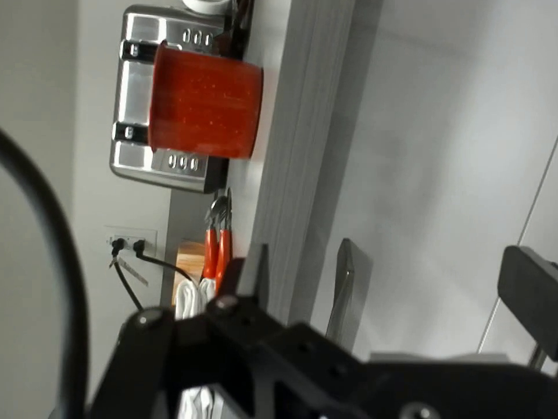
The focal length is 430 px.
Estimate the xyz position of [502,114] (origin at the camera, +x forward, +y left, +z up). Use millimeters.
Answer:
(326, -176, 75)

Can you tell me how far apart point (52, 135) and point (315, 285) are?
27.95 inches

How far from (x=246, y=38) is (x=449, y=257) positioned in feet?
1.325

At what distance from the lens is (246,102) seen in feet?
1.058

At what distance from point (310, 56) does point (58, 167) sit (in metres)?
0.758

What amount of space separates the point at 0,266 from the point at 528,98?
99.9 centimetres

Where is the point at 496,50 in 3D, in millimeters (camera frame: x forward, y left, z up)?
(314, -164, 120)

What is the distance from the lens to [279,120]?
268 mm

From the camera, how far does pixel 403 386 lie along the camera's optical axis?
77 mm

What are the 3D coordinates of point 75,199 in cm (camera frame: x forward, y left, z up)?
(89.5, 41.3, 1.9)

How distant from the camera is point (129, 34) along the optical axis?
61.6 centimetres

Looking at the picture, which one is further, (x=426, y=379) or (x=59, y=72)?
(x=59, y=72)

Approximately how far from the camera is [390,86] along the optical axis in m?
0.307

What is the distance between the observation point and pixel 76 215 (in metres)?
0.907

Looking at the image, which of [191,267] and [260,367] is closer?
[260,367]

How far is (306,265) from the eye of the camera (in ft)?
1.109

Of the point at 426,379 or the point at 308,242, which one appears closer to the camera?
the point at 426,379

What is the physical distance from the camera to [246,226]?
0.326 metres

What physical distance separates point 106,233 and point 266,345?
0.914 metres

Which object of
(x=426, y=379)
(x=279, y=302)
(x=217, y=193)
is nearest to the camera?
(x=426, y=379)

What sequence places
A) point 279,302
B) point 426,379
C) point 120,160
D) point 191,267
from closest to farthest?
point 426,379, point 279,302, point 120,160, point 191,267

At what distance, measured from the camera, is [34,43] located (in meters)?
0.785

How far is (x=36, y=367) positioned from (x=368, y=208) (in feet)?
3.293
